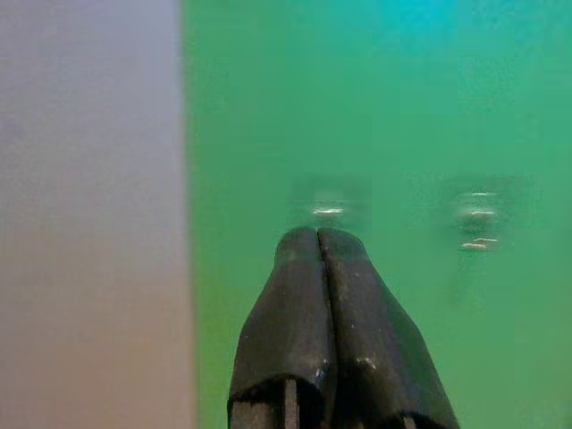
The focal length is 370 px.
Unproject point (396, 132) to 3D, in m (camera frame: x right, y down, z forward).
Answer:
(0.071, -0.054, 0.237)

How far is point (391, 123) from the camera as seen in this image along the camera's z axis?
9.28 inches

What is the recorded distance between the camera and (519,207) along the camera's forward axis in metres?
0.246

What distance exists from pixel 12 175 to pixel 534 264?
0.388 m

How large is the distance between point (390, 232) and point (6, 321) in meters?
0.331

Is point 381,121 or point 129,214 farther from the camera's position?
point 129,214

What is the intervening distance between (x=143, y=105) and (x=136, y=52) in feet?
0.109

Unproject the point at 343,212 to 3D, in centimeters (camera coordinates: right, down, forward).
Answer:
(3.9, -0.2, 25.5)

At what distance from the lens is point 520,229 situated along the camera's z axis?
250 millimetres

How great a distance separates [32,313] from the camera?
307mm

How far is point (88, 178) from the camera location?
26.5cm

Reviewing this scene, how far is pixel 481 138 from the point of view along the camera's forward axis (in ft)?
0.771

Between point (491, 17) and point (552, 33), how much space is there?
0.039 m

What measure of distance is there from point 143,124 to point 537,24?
258mm

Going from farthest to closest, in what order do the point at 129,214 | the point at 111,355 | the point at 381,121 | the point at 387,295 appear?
the point at 111,355
the point at 129,214
the point at 381,121
the point at 387,295

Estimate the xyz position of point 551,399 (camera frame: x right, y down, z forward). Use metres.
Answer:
(0.213, 0.149, 0.289)

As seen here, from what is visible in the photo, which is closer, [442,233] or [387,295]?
[387,295]

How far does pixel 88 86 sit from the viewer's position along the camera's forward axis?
0.800ft

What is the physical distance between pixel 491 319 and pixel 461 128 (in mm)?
146

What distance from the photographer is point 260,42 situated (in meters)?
0.226

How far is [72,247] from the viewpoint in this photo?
0.283 m

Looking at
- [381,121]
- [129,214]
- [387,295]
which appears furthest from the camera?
[129,214]

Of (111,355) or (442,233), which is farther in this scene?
(111,355)
